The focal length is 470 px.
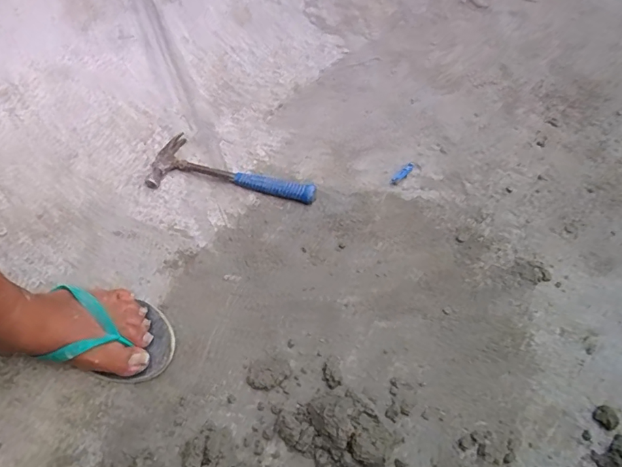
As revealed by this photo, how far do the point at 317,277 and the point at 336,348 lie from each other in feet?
0.338

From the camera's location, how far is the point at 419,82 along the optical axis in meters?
0.869

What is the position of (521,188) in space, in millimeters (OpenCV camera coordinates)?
(326, -70, 733)

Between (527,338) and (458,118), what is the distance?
401 millimetres

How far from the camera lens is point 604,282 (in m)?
0.649

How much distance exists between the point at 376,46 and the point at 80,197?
0.615m

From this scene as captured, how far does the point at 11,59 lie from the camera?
95.1cm

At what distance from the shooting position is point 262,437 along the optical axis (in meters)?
0.542

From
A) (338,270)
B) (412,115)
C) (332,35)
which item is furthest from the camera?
(332,35)

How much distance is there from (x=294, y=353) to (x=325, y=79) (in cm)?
53.1

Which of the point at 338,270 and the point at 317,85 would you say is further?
the point at 317,85

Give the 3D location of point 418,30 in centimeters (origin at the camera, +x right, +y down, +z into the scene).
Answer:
(21.5, -40.6, 94.6)

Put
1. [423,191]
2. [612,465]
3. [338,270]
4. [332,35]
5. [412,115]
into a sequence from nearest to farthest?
[612,465]
[338,270]
[423,191]
[412,115]
[332,35]

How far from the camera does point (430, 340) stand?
0.603 meters

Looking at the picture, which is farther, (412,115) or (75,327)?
(412,115)

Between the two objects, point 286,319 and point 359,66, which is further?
point 359,66

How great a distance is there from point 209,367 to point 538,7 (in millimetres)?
968

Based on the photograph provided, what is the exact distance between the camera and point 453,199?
2.389 feet

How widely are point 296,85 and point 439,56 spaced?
0.928 ft

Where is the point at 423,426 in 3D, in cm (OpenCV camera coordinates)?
(13.1, 22.4, 54.6)

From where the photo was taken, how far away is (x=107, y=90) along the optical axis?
2.889 feet

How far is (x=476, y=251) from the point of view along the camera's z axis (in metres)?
0.671

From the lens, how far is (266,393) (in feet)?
1.861
